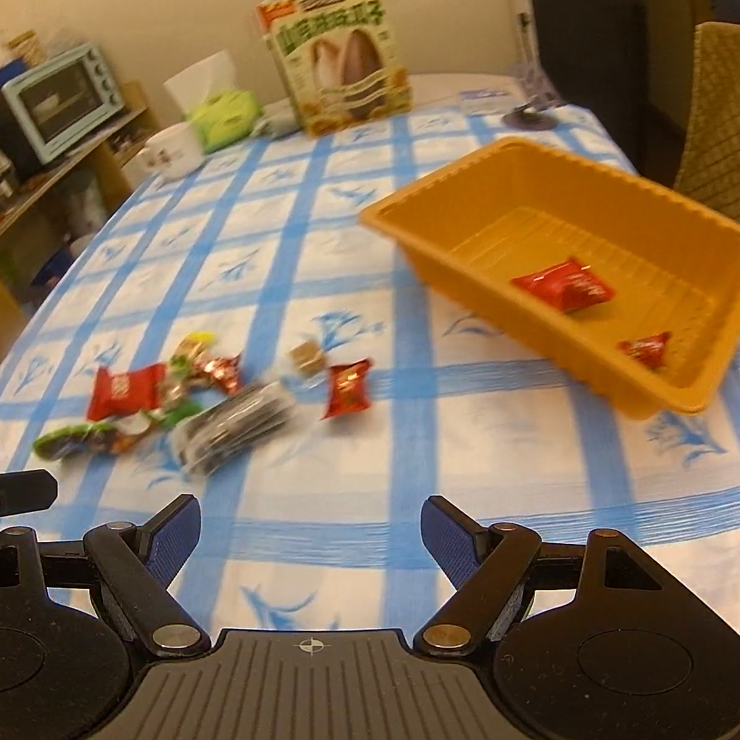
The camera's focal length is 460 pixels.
- To slide the red packet near 123,388 away from the small red candy near 346,386, which way should I push it, right or left, from the camera's view?
= left
- To centre the red packet near 123,388 in the next shot, should the wrist yaw left or right?
= left
